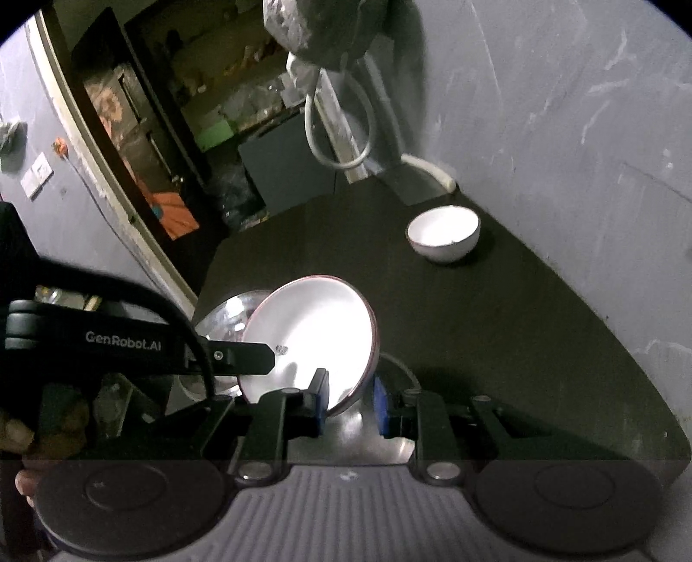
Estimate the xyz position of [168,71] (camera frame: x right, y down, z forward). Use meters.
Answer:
(-1.184, -1.462, 1.440)

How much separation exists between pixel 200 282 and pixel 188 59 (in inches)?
61.60

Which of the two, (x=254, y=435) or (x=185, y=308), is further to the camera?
(x=185, y=308)

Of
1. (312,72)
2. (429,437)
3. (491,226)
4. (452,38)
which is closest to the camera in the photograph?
(429,437)

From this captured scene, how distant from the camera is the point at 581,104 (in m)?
0.155

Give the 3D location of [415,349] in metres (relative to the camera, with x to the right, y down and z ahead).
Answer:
(0.060, 0.048, 0.291)

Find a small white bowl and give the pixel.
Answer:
(444, 236)

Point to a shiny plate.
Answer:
(389, 441)

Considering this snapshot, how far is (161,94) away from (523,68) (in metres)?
2.012

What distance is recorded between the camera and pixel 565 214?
0.794ft

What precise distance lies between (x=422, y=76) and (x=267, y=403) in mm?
507

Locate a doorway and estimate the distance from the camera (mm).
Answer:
[142,143], 1339 mm

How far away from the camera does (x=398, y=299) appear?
13.77 inches

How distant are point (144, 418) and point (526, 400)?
1.453 m

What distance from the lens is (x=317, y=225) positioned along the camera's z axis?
571 millimetres

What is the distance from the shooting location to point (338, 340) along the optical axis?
0.587 feet

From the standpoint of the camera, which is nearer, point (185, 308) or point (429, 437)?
point (429, 437)

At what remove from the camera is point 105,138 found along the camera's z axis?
2.482 ft

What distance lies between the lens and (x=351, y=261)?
44.0 centimetres

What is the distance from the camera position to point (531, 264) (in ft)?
1.023
